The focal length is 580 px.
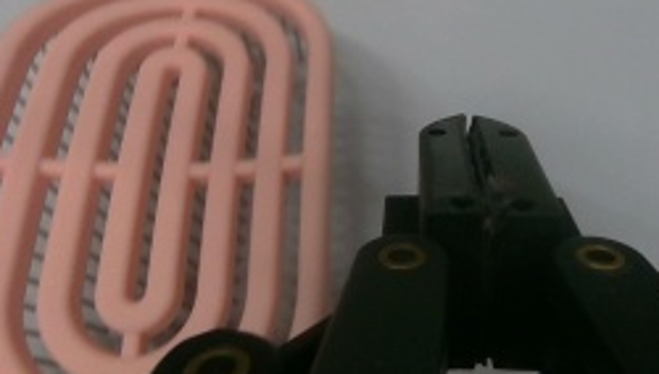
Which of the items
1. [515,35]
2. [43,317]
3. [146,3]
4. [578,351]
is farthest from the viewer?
[515,35]

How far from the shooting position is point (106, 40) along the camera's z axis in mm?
143

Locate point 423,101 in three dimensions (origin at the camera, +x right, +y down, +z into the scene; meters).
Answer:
(0.027, -0.025, 0.163)

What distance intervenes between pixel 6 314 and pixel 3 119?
1.58 inches

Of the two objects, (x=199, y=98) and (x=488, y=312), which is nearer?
(x=488, y=312)

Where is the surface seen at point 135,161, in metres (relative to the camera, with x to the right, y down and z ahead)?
(-0.039, -0.005, 0.123)

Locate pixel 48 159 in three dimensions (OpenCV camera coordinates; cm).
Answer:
(-5.6, -0.6, 12.4)

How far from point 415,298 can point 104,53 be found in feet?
0.335

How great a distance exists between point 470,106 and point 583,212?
43mm

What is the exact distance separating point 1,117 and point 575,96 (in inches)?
5.70

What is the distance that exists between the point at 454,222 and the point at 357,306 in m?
0.020

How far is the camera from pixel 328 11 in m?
0.175

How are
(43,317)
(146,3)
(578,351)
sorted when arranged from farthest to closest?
(146,3) → (43,317) → (578,351)

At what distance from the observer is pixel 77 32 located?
13.9 cm

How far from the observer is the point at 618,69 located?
0.537ft

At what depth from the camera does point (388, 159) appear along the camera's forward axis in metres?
0.157

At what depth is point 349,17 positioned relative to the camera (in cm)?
17.4

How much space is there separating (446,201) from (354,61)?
0.322ft

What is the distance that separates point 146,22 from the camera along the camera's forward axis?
0.147 metres

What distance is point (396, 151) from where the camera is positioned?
0.517 ft

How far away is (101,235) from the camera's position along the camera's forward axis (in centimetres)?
12.5
